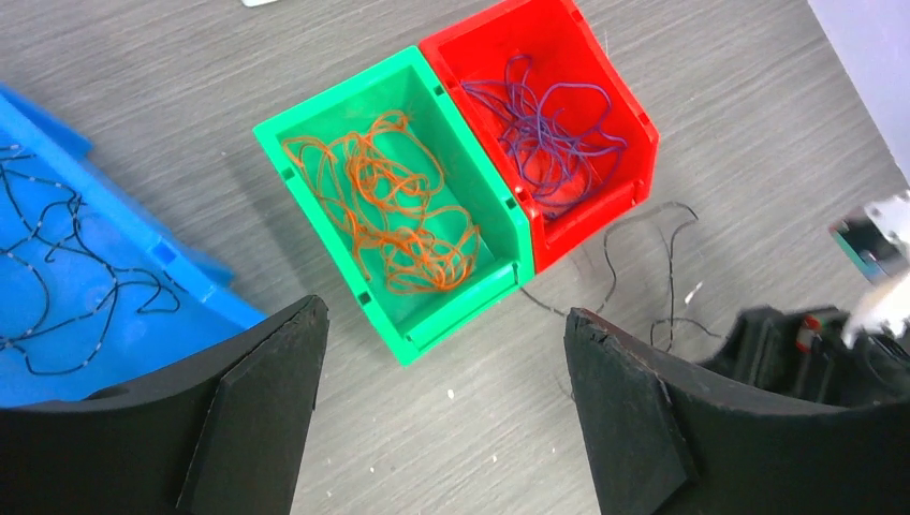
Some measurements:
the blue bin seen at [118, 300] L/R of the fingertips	left
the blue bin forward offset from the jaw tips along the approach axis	103 millimeters
